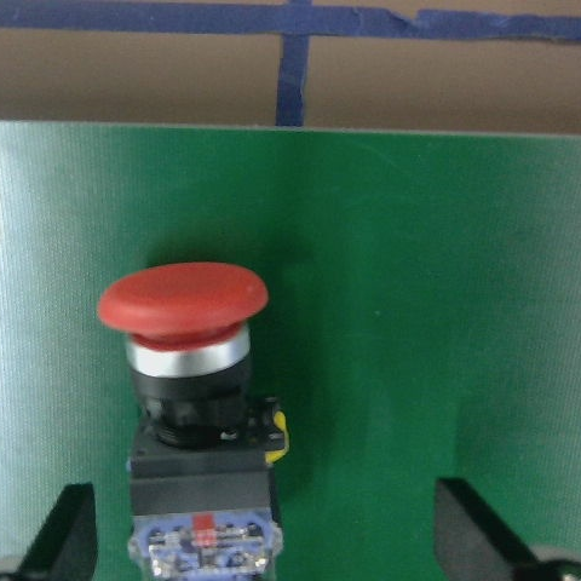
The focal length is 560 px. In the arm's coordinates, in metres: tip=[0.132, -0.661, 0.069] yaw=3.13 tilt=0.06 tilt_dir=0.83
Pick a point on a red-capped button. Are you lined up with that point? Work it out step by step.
Red-capped button: pixel (188, 301)
Going straight down, the gripper lands at: (260, 493)
Error right in the picture ≈ -0.017 m
Error up in the picture ≈ 0.060 m
Picture right, in the arm's axes = (cos(yaw), sin(yaw)) = (cos(3.13), sin(3.13)) = (-1.000, 0.012)
Picture up, in the arm's axes = (-sin(yaw), cos(yaw)) = (-0.012, -1.000)
Move = error right × picture right + error up × picture up = -0.017 × (-1.000, 0.012) + 0.060 × (-0.012, -1.000) = (0.016, -0.060) m
New position = tip + move = (0.132, -0.661) + (0.016, -0.060) = (0.148, -0.721) m
Length of the move = √(0.016² + (-0.060)²) = 0.062 m
Lined up (within 0.02 m)? 0.062 ≥ 0.02, so no
